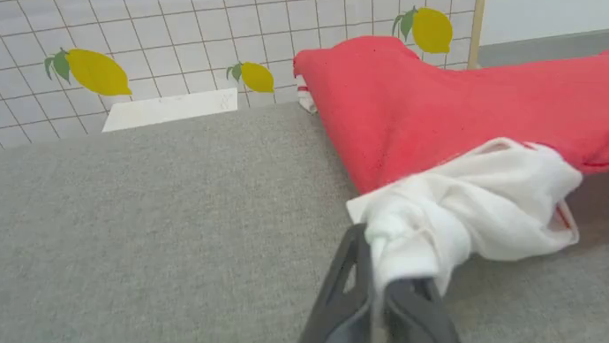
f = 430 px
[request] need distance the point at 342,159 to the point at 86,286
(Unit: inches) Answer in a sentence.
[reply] The estimated distance from the point at 86,286 to the point at 342,159 is 5.1 in.
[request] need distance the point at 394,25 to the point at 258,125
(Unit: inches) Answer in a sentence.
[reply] The estimated distance from the point at 258,125 to the point at 394,25 is 22.7 in.
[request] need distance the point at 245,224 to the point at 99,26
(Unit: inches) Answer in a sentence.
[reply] The estimated distance from the point at 99,26 to the point at 245,224 is 25.6 in.
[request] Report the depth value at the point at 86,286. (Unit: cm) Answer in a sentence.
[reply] The camera sees the point at 86,286 at a depth of 19.5 cm.
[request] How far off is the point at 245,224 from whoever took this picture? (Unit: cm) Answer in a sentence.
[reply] The point at 245,224 appears at a camera distance of 21.2 cm.
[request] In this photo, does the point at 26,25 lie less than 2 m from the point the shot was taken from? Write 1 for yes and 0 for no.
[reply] 1
